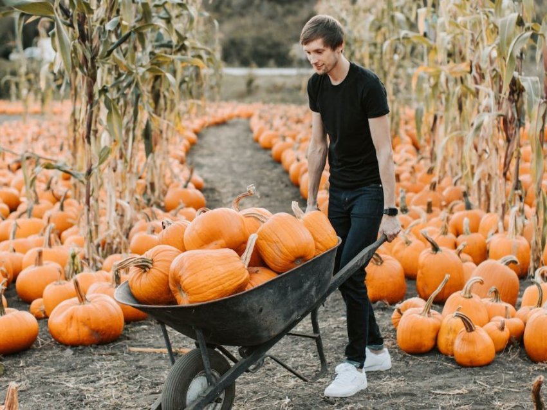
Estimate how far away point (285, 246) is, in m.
2.541
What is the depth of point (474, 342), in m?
3.314
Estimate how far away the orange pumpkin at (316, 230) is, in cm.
270.9
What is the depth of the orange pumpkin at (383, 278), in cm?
439.5
